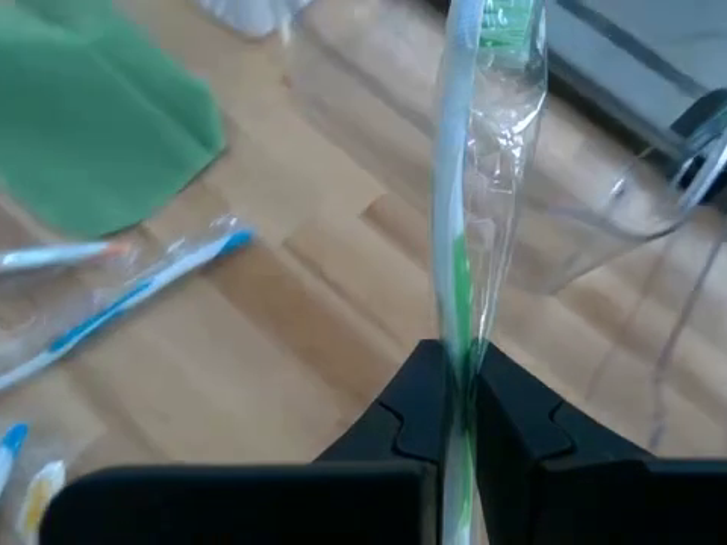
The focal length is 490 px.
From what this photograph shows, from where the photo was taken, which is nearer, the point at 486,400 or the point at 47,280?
the point at 486,400

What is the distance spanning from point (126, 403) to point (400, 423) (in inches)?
9.44

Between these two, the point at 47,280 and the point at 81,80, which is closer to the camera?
the point at 47,280

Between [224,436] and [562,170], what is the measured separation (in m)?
0.281

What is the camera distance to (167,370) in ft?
0.895

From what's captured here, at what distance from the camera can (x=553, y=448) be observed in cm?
5.8

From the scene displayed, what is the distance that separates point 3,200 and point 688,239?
1.445ft

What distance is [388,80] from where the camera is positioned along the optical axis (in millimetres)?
358

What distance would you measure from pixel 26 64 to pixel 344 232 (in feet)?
0.680

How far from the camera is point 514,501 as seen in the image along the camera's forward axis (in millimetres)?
64

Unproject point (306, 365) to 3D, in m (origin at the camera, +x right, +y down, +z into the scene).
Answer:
(-0.031, 0.052, 0.280)

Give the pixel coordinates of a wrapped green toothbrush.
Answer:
(464,227)

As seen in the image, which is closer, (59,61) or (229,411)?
(229,411)

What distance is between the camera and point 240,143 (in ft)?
1.074

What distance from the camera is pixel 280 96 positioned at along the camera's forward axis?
13.54 inches

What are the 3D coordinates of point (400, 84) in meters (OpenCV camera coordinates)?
(0.028, -0.138, 0.358)

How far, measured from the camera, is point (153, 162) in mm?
311

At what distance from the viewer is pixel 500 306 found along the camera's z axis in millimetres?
303
